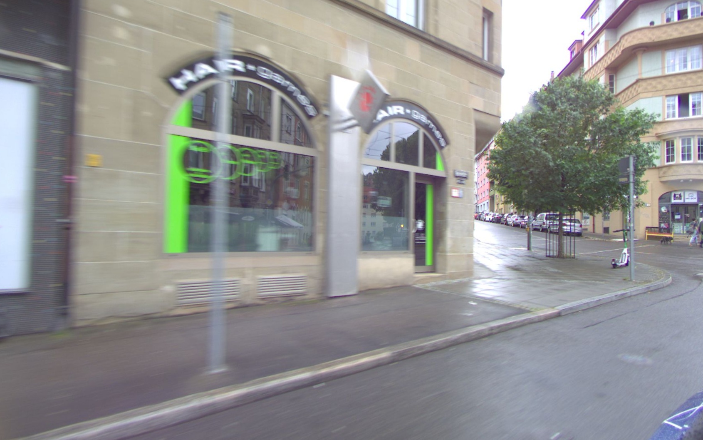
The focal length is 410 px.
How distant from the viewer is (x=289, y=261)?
22.6 feet

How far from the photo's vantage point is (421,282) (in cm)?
888

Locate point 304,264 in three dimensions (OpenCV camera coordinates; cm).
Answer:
(-80, 73, 711)

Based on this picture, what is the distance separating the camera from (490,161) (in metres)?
17.5

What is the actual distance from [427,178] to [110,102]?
6470 mm

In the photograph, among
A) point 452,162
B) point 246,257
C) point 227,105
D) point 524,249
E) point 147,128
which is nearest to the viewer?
point 227,105

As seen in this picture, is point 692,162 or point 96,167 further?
point 692,162

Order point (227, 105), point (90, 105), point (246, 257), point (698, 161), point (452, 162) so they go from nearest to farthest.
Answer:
point (227, 105), point (90, 105), point (246, 257), point (452, 162), point (698, 161)

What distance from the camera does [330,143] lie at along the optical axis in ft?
24.3

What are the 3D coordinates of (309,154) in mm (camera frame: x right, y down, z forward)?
(-742, -1122, 7287)

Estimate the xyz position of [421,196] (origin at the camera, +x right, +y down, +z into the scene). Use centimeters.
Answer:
(167, -55, 988)

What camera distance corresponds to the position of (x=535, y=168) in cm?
1415

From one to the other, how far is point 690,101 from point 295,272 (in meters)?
38.9

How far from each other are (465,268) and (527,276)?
1.64m

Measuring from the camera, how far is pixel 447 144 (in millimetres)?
9533

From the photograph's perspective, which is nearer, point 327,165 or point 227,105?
point 227,105

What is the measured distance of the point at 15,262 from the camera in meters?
4.69

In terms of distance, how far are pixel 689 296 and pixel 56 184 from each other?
1115 centimetres

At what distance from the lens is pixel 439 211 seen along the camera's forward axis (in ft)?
31.9

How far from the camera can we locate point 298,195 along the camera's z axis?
713 cm

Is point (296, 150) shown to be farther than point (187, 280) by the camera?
Yes

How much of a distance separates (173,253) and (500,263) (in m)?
10.1

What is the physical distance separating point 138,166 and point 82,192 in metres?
0.73
